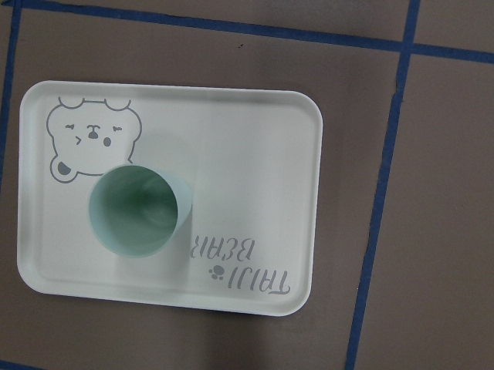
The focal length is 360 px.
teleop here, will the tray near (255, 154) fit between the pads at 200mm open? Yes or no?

no

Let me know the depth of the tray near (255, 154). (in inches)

14.1in

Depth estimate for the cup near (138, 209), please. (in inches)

14.3in

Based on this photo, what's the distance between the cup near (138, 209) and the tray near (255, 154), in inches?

5.1in

